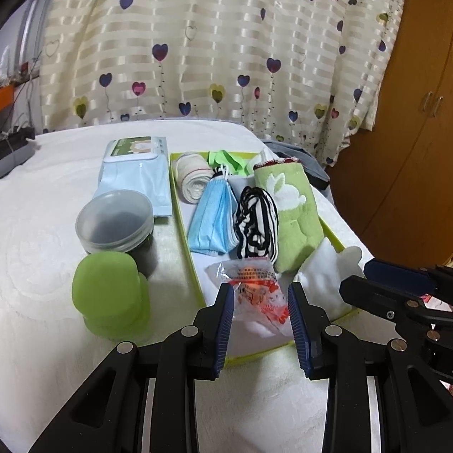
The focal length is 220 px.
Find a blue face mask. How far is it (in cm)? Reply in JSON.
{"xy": [211, 235], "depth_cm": 19.5}
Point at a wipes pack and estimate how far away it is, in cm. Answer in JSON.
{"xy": [136, 163], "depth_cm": 19.2}
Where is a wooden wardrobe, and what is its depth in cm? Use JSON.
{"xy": [415, 183], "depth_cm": 71.2}
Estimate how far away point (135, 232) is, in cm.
14.1
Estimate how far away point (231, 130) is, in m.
0.51
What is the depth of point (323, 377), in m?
0.07
